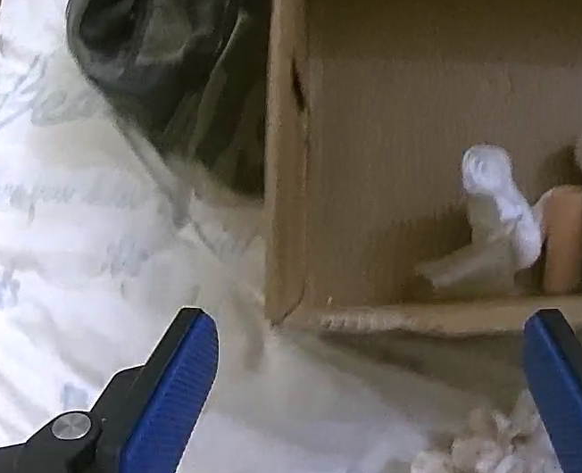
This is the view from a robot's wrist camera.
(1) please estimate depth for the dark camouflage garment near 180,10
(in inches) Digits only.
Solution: 10.4
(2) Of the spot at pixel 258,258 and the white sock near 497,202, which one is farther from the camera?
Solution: spot at pixel 258,258
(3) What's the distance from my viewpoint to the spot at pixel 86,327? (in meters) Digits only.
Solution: 0.246
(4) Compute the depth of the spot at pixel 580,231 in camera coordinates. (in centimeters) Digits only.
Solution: 22.8
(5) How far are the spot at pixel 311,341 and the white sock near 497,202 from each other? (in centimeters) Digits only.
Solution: 9.9
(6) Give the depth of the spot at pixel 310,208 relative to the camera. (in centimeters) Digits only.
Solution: 25.8
